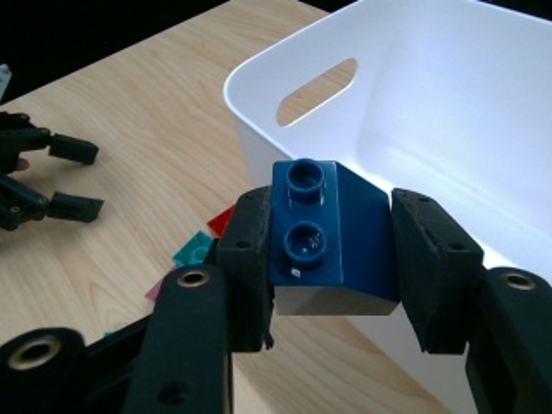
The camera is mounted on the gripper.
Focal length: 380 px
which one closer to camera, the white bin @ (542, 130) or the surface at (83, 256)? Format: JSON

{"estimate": "white bin @ (542, 130)"}

